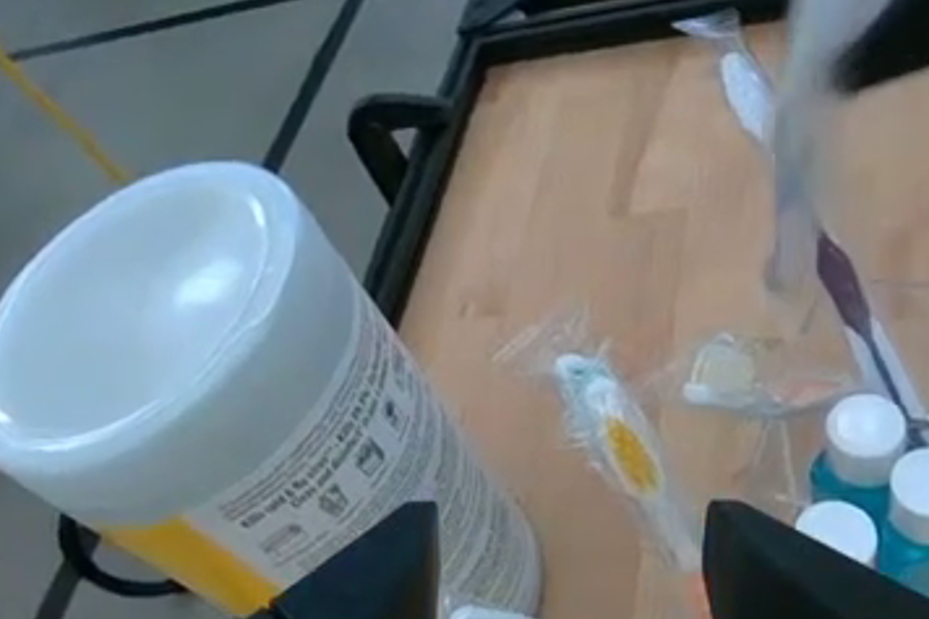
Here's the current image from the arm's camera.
[request] In this image, is the small blue white-capped tubes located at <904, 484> less than 30 centimeters from the tips of the fingers? Reply YES or NO.
[reply] YES
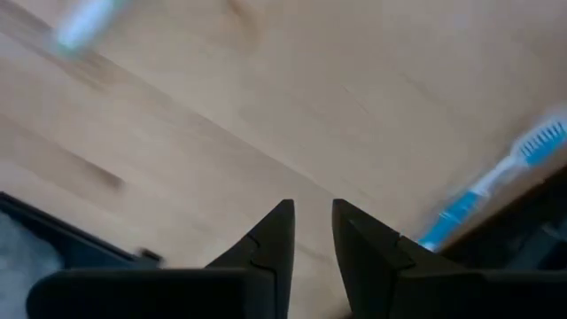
[request] In this image, is the blue toothbrush located at <460, 209> less than 30 centimeters from the tips of the fingers? Reply YES or NO.
[reply] YES
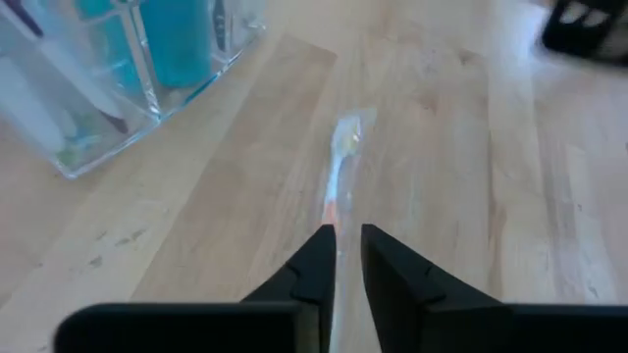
[request] In this image, is the pink-white toothbrush located at <341, 161> less than 4.8 centimeters from the tips of the fingers? Reply YES or NO.
[reply] NO
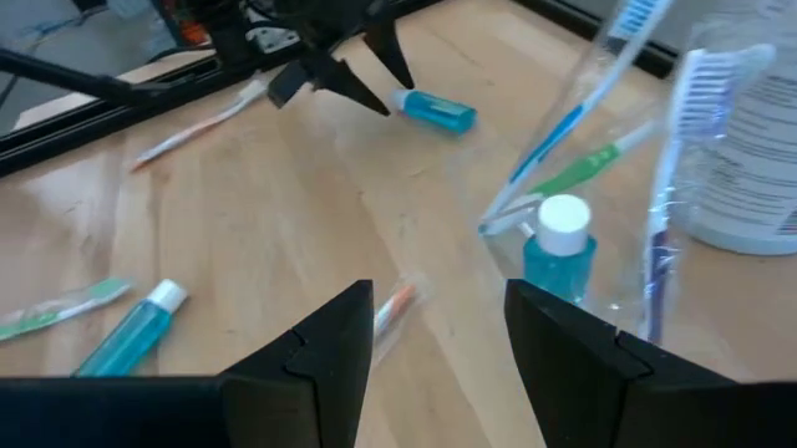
[request] In this image, is the blue white-capped tube located at <559, 254> less than 20 centimeters from the tips of the fingers? Reply YES or NO.
[reply] YES
